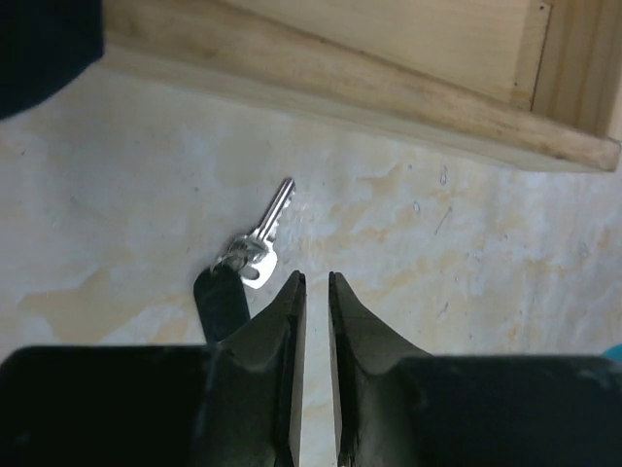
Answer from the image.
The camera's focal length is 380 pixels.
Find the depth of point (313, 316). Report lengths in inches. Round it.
Depth: 8 in.

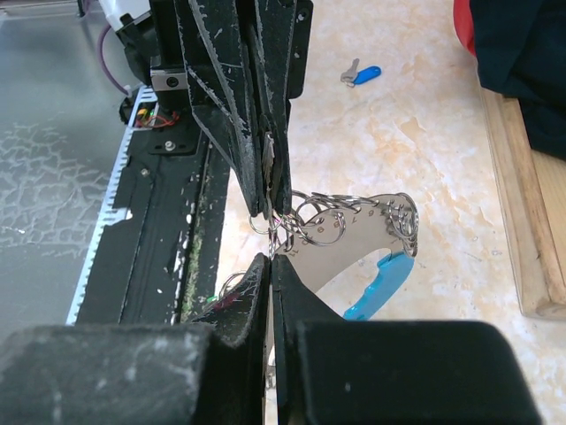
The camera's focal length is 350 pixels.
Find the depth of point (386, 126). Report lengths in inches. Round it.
Depth: 18 in.

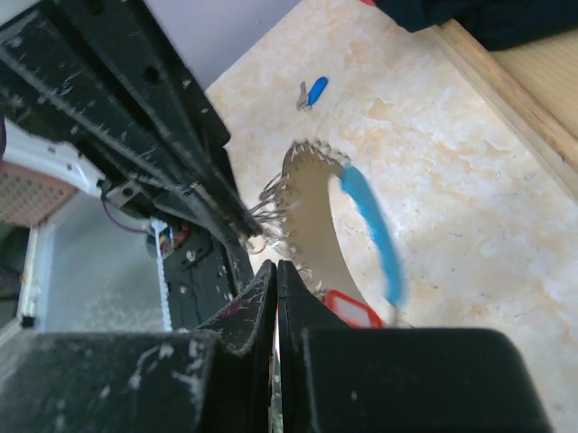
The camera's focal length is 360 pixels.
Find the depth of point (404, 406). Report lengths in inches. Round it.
Depth: 1 in.

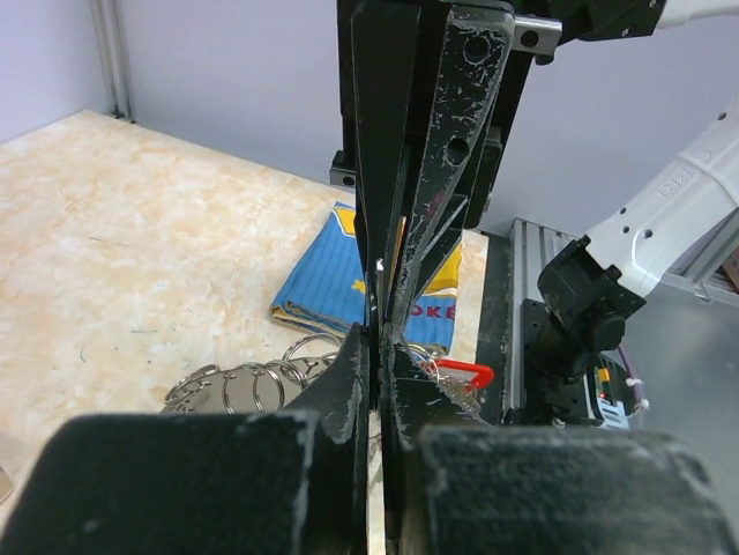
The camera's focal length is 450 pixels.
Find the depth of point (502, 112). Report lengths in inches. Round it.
Depth: 7 in.

